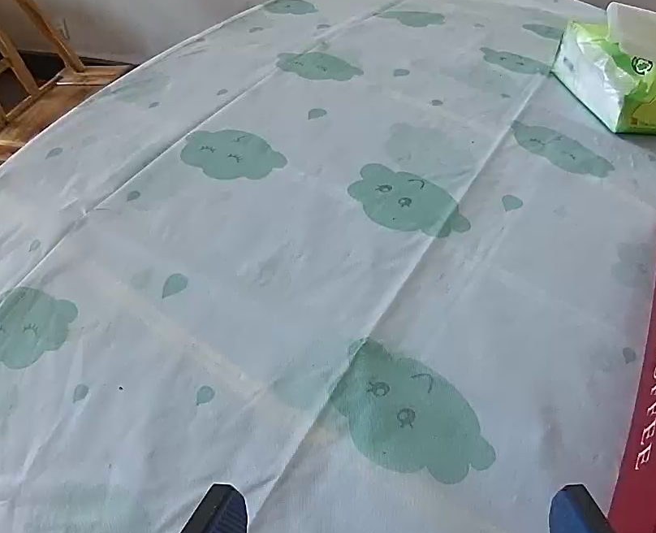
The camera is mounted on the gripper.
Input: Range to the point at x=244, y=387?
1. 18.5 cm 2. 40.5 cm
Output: 1.
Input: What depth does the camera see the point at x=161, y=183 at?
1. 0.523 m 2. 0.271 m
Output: 2.
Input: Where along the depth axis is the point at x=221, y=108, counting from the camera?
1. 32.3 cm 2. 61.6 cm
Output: 1.
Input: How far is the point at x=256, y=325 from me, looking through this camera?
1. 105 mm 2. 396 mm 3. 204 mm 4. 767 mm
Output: 3.
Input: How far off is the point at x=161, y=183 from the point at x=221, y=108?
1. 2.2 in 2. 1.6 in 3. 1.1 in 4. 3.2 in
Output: 4.
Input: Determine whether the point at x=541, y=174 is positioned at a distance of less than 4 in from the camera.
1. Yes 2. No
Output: 2.
